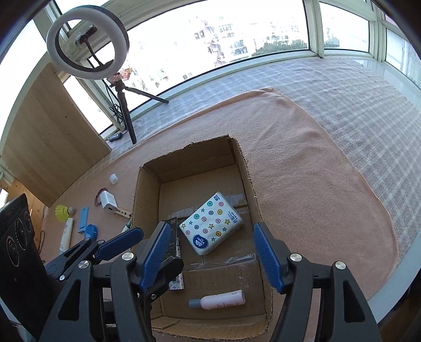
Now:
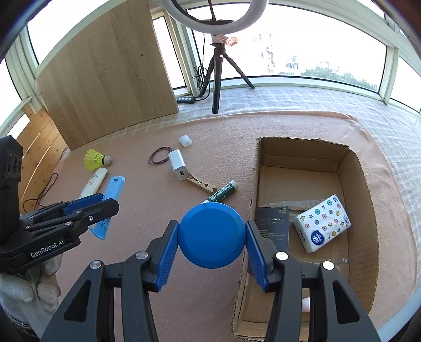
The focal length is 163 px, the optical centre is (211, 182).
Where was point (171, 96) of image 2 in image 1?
[100, 141]
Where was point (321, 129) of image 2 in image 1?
[225, 120]
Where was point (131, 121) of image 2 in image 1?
[81, 170]
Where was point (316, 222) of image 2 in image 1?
[196, 227]
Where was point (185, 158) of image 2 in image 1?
[114, 194]
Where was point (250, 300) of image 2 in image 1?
[165, 299]
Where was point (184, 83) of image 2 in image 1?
[111, 122]
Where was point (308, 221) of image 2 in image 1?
[188, 228]
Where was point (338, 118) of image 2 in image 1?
[250, 97]
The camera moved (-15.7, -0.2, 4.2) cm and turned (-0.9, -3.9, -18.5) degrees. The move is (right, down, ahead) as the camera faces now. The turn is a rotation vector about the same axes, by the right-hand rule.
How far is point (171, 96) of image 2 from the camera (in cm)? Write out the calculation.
Same point in image 1: (100, 141)
Lens distortion: too large to triangulate
Estimated depth ≈ 40.8 cm
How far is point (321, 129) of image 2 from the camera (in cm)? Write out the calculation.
Same point in image 1: (225, 120)
Lens distortion: too large to triangulate
Estimated depth ≈ 30.3 cm
